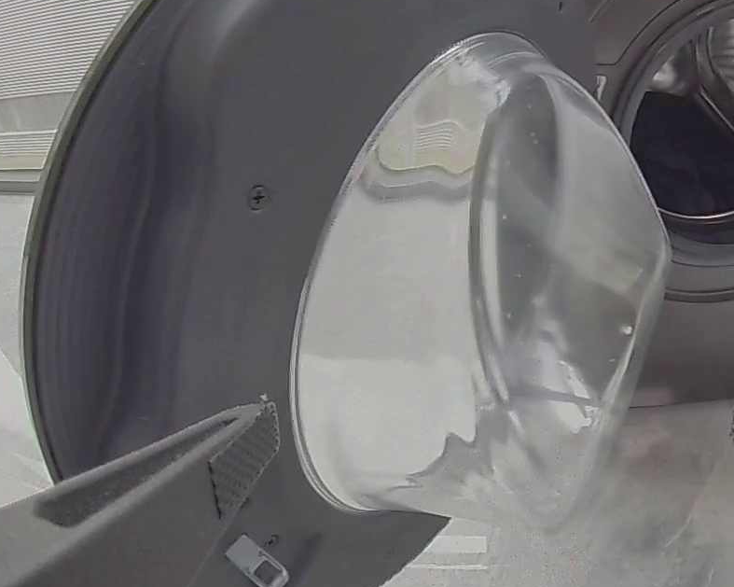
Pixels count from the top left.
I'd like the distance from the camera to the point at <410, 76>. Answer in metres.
0.178 m
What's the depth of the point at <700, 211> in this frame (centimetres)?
56.5 cm
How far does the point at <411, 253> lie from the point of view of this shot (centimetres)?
20.1 cm
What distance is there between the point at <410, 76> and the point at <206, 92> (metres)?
0.088 m
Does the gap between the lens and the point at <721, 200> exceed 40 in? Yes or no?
no
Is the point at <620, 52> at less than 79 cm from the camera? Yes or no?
yes
